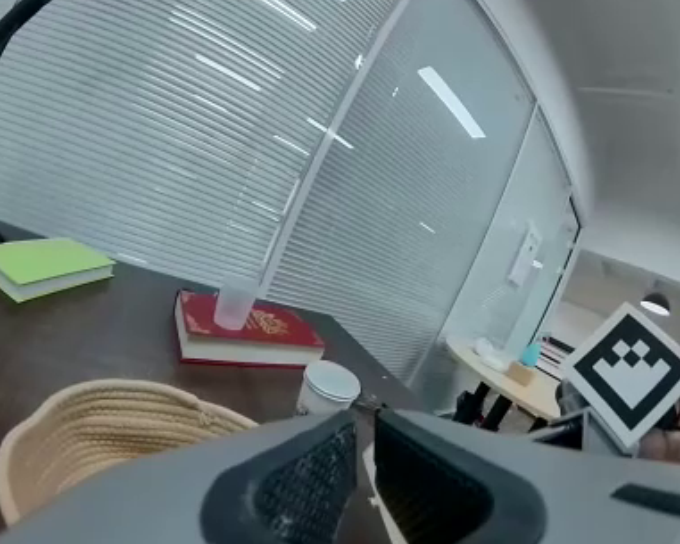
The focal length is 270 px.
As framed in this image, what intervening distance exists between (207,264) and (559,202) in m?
2.65

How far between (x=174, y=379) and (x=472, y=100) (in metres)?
1.50

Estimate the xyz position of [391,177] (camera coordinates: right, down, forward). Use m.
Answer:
(0.197, -0.371, 1.008)

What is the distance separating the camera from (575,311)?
2.64 m

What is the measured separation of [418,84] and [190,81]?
81.7cm

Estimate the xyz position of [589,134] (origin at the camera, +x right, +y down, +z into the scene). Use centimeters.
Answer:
(247.5, -143.4, 190.6)

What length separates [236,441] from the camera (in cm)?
7.7

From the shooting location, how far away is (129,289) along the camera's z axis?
480 mm

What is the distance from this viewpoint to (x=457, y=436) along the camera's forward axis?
6.9 centimetres

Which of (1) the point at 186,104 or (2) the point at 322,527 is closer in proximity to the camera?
(2) the point at 322,527

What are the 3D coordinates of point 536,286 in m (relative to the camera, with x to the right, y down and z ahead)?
(1.846, 0.124, 2.164)

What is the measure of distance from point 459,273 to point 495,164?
25.55 inches

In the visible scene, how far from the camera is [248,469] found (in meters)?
0.06

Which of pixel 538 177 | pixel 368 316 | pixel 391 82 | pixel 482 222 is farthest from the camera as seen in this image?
pixel 538 177

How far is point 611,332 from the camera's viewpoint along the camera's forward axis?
4.38 inches

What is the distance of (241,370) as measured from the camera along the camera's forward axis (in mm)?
414

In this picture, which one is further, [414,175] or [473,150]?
[473,150]

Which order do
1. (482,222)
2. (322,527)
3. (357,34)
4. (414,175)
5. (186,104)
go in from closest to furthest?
(322,527) < (186,104) < (357,34) < (414,175) < (482,222)

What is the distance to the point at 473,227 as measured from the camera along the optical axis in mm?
1358

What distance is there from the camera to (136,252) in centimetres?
66.3

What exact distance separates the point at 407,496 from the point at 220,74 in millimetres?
916

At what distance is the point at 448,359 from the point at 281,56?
6.032ft

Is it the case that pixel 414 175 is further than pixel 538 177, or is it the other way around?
pixel 538 177
